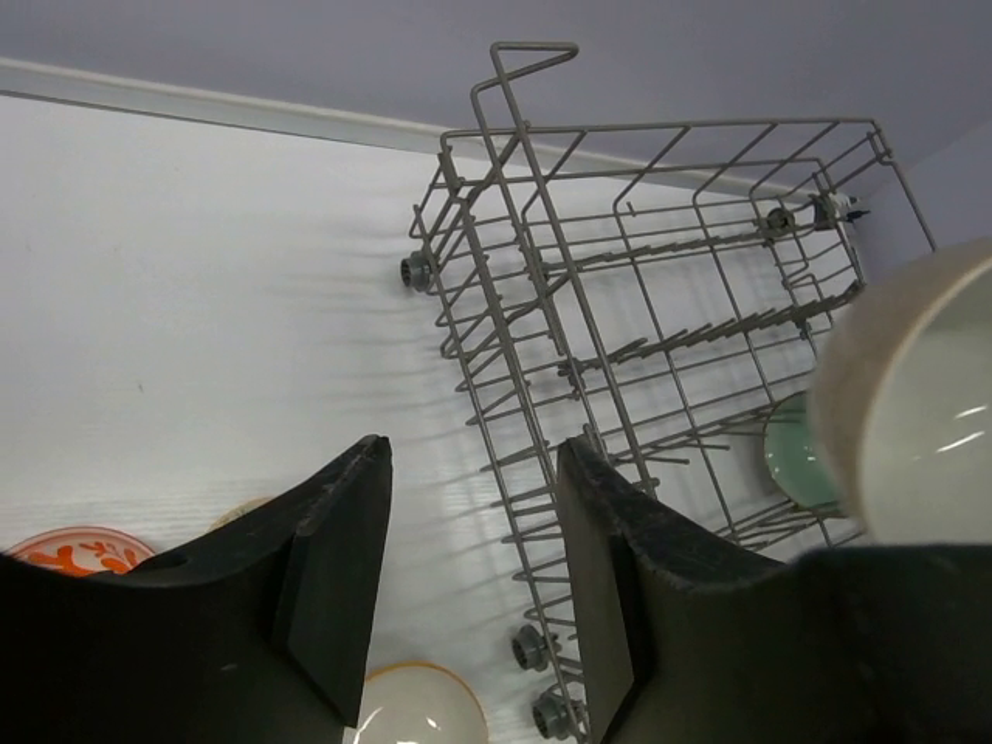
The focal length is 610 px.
[INFO] lateral gap from the fingertips to the caster wheel at (414,270) (mm): 66 left
[INFO] distance from fingertips to the cream orange-flowered bowl at (78,551) (mm): 353
[INFO] the caster wheel at (414,270) forward separation from the gripper tips along the approach axis (mm): 315
